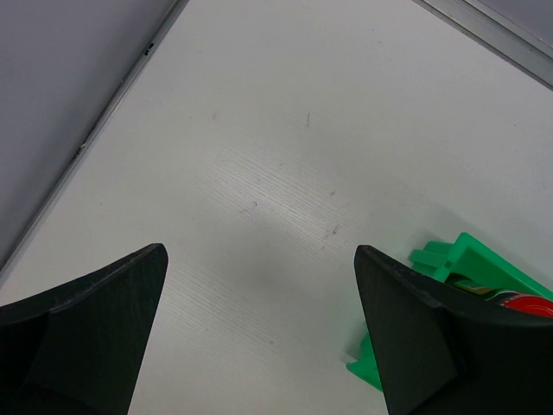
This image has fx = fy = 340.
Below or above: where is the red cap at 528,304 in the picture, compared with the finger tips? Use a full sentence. In the picture, the red cap at 528,304 is below the finger tips.
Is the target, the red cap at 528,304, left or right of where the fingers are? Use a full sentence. With respect to the fingers, the red cap at 528,304 is located on the right.
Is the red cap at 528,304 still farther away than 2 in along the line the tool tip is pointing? No.
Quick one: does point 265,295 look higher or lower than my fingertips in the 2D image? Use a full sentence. In the 2D image, point 265,295 appears lower than the fingertips.
